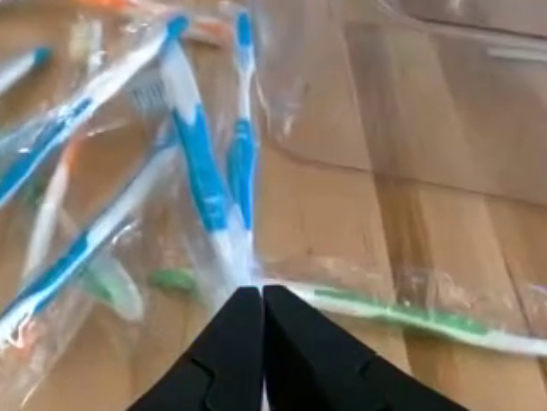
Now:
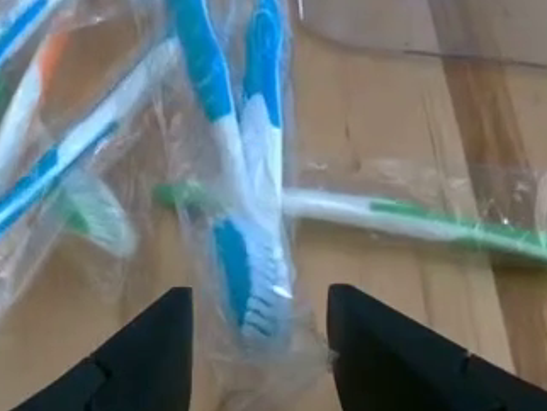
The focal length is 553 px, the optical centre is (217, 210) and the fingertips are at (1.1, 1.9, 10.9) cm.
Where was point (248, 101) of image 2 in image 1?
[231, 209]
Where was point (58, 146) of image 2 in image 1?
[86, 235]
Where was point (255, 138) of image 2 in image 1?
[237, 239]
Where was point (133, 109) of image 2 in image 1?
[140, 207]
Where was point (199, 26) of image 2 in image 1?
[206, 158]
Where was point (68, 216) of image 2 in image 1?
[99, 291]
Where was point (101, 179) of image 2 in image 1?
[118, 261]
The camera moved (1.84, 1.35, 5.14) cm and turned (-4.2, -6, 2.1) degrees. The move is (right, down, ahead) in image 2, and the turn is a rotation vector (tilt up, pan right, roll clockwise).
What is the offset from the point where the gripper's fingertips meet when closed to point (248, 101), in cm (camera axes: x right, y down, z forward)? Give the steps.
Same point in image 1: (231, 209)
Lens distortion: small
Corrected for the turn = (231, 209) rotated by (4.2, 6, -2.1) degrees = (289, 167)
Disparity in y = 167 - 101 = 66 px
Pixels from centre = 167 - 210 = -43 px
Depth = (focal length · move down - pixels from centre · move ahead) / disparity = (553 · 1.35 - (-43) · 5.14) / 66 = (746.55 - (-221.02)) / 66 = 967.57 / 66 = 14.7 cm
Right of the camera = (x - centre x) · depth / focal length = (248 - 217) · 14.7 / 553 = 0.8 cm
Down from the camera = (y - centre y) · depth / focal length = (101 - 210) · 14.7 / 553 = -2.9 cm
Offset = (right, down, depth) - fingertips = (0.8, -2.9, 14.7) - (1.1, 1.9, 10.9) = (-0.3, -4.8, 3.8) cm
If I closed now, would that point be between the fingertips? no
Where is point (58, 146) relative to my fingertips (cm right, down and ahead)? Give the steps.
Same point in image 1: (86, 235)
Lens distortion: small
Corrected for the turn = (86, 235) rotated by (4.2, 6, -2.1) degrees = (146, 198)
Disparity in x = 146 - 58 = 88 px
Pixels from centre = 146 - 217 = -71 px
Depth = (focal length · move right - pixels from centre · move ahead) / disparity = (553 · 1.84 - (-71) · 5.14) / 88 = (1017.52 - (-364.94)) / 88 = 1382.46 / 88 = 15.7 cm
Right of the camera = (x - centre x) · depth / focal length = (58 - 217) · 15.7 / 553 = -4.5 cm
Down from the camera = (y - centre y) · depth / focal length = (146 - 210) · 15.7 / 553 = -1.8 cm
Offset = (right, down, depth) - fingertips = (-4.5, -1.8, 15.7) - (1.1, 1.9, 10.9) = (-5.6, -3.7, 4.8) cm
If I closed now, would that point be between the fingertips? no
